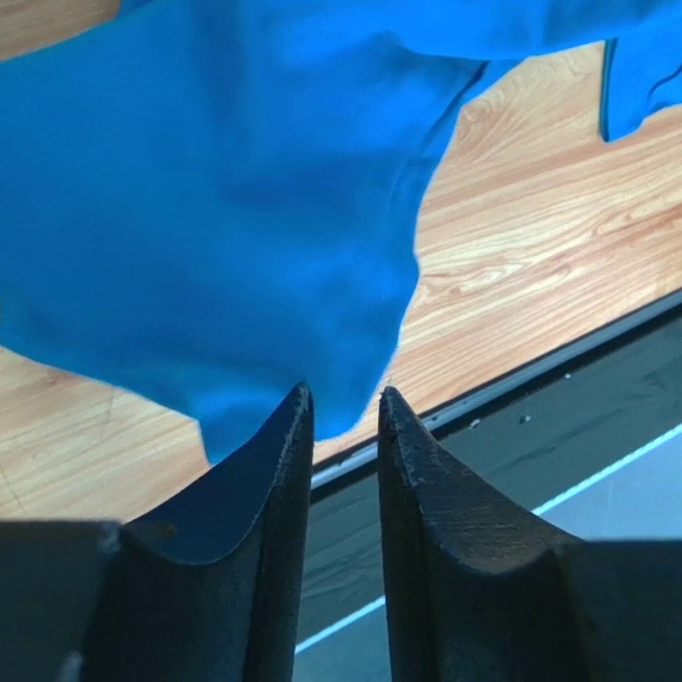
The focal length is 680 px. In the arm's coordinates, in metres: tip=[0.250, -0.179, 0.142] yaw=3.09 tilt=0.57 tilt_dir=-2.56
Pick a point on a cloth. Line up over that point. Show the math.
Cloth: at (205, 165)
Going straight down, the gripper lands at: (202, 220)
Gap right in the image ≈ 0.005 m
Gap up in the image ≈ 0.016 m
Image right, in the arm's axes = (cos(yaw), sin(yaw)) = (cos(3.09), sin(3.09)) = (-0.999, 0.052)
Image up, in the arm's axes = (-sin(yaw), cos(yaw)) = (-0.052, -0.999)
Move = gap right * image right + gap up * image up = 0.005 * (-0.999, 0.052) + 0.016 * (-0.052, -0.999) = (-0.006, -0.016) m
Target = tip + move = (0.250, -0.179) + (-0.006, -0.016) = (0.244, -0.195) m
Distance to move = sqrt((-0.006)^2 + (-0.016)^2) = 0.017 m
Lined up before the move (within 0.02 m)? 0.017 < 0.02, so yes
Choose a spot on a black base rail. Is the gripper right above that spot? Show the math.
Black base rail: at (644, 354)
Going straight down, the gripper lands at: (202, 220)
Gap right in the image ≈ 0.301 m
Gap up in the image ≈ -0.171 m
Image right, in the arm's axes = (cos(yaw), sin(yaw)) = (cos(3.09), sin(3.09)) = (-0.999, 0.052)
Image up, in the arm's axes = (-sin(yaw), cos(yaw)) = (-0.052, -0.999)
Move = gap right * image right + gap up * image up = 0.301 * (-0.999, 0.052) + (-0.171) * (-0.052, -0.999) = (-0.292, 0.186) m
Target = tip + move = (0.250, -0.179) + (-0.292, 0.186) = (-0.042, 0.007) m
Distance to move = sqrt((-0.292)^2 + 0.186^2) = 0.346 m
Lined up (within 0.02 m)? 0.346 >= 0.02, so no
